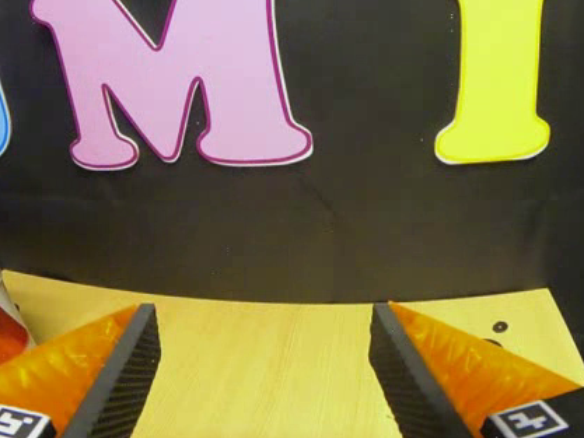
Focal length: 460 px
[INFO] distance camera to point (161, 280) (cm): 70.1
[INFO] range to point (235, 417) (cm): 51.8
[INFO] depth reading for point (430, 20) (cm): 43.4
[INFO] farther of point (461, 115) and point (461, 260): point (461, 260)
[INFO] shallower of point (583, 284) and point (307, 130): point (307, 130)
